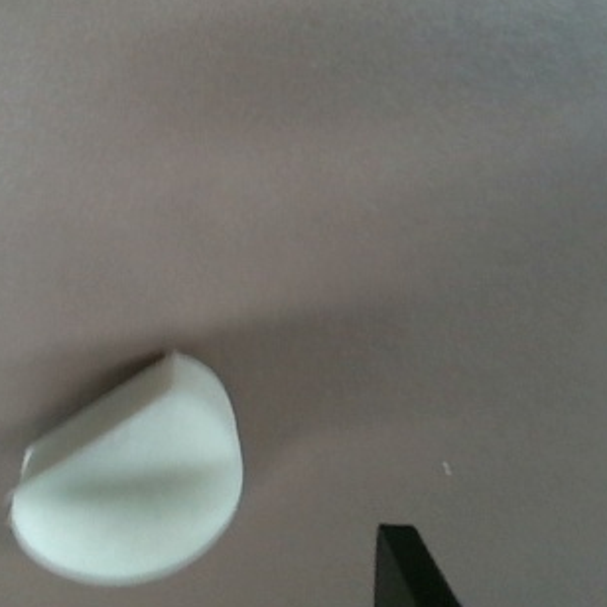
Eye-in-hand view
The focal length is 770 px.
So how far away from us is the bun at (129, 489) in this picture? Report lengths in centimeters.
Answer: 20.3
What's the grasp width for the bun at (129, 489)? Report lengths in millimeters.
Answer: 66
